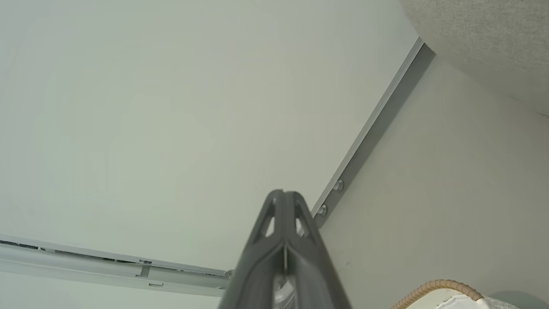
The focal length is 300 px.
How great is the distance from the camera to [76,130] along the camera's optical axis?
623mm

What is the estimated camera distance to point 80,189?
2.281 feet

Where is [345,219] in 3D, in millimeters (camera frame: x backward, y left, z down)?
(-818, -202, 184)

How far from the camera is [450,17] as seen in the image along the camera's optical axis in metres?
0.271

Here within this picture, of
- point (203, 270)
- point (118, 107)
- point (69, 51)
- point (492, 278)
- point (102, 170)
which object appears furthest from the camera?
point (203, 270)

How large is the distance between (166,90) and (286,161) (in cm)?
32.6

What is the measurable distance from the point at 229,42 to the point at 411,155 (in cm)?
46.3

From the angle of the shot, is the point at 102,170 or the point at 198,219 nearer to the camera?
the point at 102,170

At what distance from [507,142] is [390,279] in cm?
34.7

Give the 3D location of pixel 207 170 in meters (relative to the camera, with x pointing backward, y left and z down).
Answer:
(-0.733, 0.167, 0.041)

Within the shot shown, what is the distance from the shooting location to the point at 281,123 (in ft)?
2.302

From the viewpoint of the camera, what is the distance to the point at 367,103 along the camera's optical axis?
70.7cm

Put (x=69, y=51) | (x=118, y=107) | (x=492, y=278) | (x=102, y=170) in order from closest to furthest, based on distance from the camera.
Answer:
(x=492, y=278)
(x=69, y=51)
(x=118, y=107)
(x=102, y=170)

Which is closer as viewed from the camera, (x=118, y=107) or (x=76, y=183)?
(x=118, y=107)

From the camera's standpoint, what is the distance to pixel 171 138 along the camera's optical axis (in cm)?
67.9

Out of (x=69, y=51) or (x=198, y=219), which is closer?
(x=69, y=51)

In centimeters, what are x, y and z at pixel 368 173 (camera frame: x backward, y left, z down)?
(-78.7, -25.2, 5.2)

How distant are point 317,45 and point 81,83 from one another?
477mm

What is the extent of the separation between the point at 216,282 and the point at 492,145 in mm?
789

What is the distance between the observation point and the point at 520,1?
0.194m

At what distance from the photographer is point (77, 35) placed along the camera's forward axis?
1.760 ft

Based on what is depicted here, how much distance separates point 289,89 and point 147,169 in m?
0.387

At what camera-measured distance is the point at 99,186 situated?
0.701m
